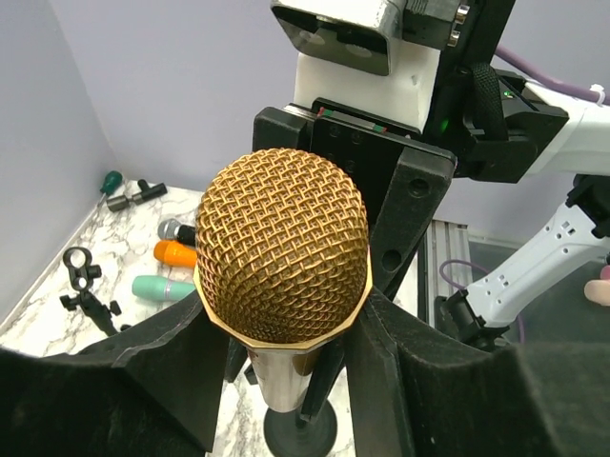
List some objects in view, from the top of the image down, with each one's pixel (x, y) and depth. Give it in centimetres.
1. green screwdriver: [112, 180]; 85.6 cm
2. black microphone: [169, 228]; 74.1 cm
3. orange microphone: [172, 253]; 71.0 cm
4. black clamp: [82, 278]; 49.8 cm
5. teal microphone: [152, 288]; 66.2 cm
6. black microphone stand: [309, 430]; 54.5 cm

